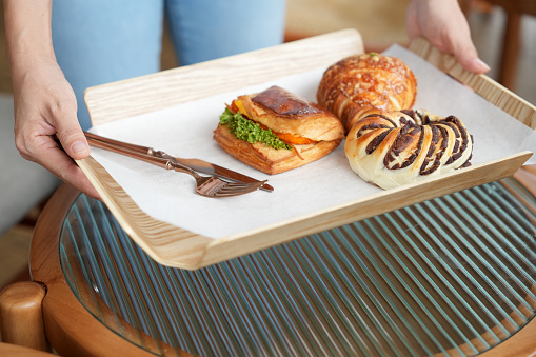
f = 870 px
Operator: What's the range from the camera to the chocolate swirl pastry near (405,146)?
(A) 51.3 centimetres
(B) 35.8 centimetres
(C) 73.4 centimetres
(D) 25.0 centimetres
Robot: C
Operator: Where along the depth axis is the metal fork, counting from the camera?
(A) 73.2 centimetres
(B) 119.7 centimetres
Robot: A
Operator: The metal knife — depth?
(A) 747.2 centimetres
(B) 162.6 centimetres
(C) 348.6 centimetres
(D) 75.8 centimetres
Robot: D
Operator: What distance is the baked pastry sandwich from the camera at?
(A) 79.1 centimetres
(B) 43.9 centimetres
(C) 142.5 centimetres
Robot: A
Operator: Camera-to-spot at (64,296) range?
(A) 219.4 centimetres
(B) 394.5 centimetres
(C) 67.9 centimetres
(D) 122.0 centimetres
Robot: C
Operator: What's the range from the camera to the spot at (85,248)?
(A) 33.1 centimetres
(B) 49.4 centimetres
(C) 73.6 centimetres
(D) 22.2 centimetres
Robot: C
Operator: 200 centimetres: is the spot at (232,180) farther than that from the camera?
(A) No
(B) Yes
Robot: A
